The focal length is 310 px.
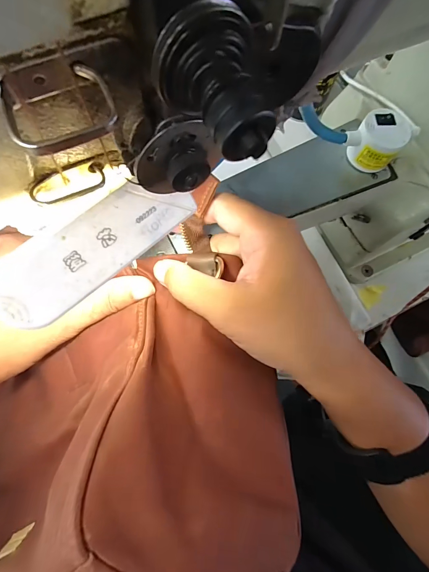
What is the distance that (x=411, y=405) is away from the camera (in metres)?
0.200

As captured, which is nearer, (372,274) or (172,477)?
(172,477)

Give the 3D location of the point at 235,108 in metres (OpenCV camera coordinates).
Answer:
(0.006, -0.048, 0.084)

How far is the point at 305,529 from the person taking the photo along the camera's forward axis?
1.296 feet

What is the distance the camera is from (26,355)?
182 millimetres

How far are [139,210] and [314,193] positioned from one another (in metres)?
0.184

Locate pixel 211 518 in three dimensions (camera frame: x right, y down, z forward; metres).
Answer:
(-0.001, 0.104, 0.140)

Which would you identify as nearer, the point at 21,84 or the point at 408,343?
the point at 21,84

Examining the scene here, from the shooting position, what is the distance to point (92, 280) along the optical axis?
10.6cm

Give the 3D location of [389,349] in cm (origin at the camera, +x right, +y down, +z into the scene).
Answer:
(34.5, 12.6, 61.6)

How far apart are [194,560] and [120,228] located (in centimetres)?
13.4

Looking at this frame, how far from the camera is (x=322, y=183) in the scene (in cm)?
25.3

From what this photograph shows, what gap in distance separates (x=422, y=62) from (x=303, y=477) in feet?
1.556

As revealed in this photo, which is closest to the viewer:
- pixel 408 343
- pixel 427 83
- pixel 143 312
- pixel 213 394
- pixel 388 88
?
pixel 213 394

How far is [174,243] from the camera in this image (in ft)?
0.763

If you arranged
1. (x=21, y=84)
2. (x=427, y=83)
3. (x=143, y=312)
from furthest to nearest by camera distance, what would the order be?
(x=427, y=83) > (x=143, y=312) > (x=21, y=84)

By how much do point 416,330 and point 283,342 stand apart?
1.447 feet

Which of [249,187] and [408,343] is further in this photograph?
[408,343]

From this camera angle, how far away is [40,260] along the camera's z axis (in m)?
0.096

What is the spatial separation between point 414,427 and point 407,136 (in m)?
0.204

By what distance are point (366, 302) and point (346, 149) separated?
0.210 m

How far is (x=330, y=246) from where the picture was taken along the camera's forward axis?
0.398 meters

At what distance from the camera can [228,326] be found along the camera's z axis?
0.175 meters
